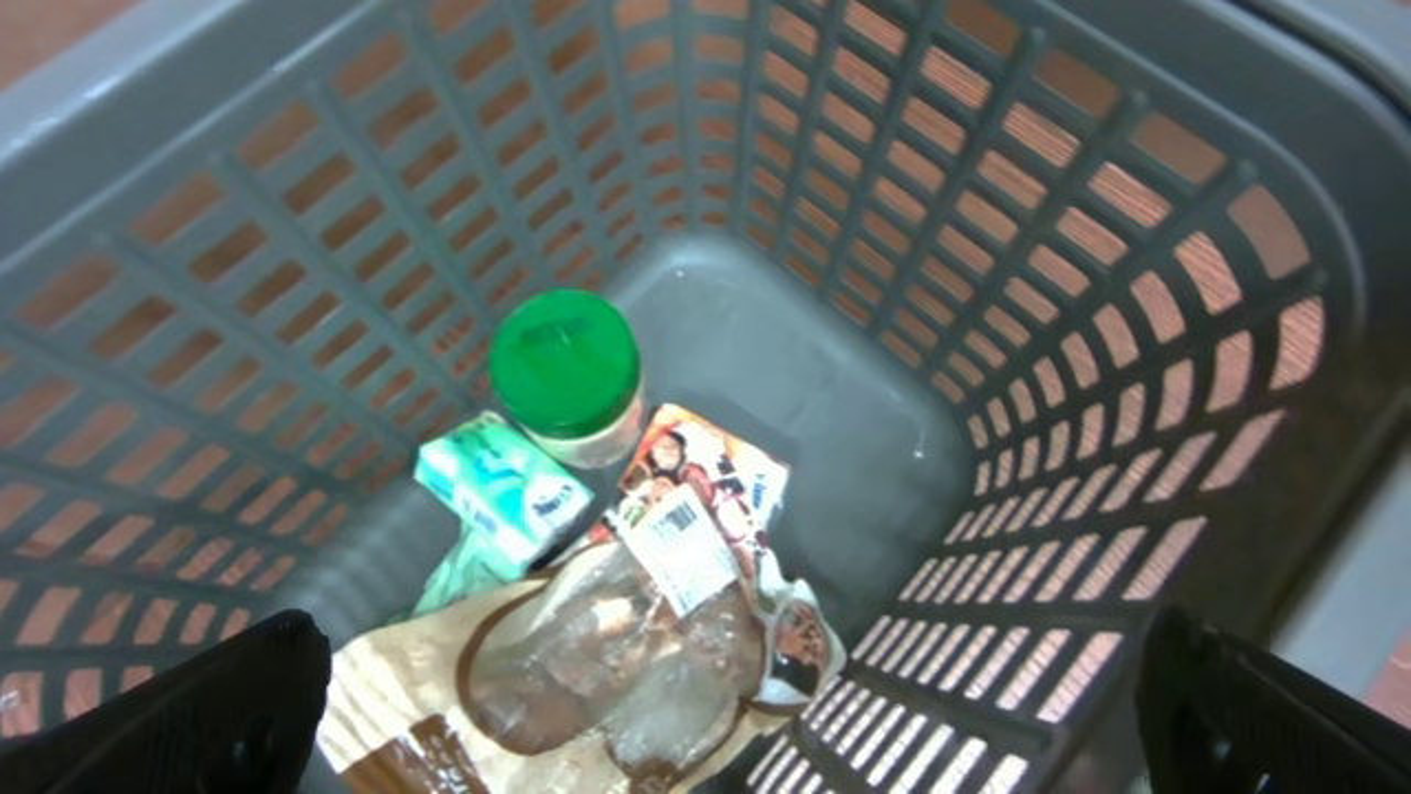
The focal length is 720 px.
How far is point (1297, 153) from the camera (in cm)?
18.1
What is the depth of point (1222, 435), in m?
0.19
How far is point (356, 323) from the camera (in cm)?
28.8
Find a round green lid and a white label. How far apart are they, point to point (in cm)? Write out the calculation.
Round green lid: at (565, 360), depth ~ 32.3 cm
White label: at (673, 541), depth ~ 32.9 cm
Difference across the image ~ 9.6 cm
Depth difference = 32.9 - 32.3 = 0.6 cm
Distance = sqrt(difference across the image**2 + depth difference**2) = sqrt(9.6**2 + 0.6**2) = 9.6 cm
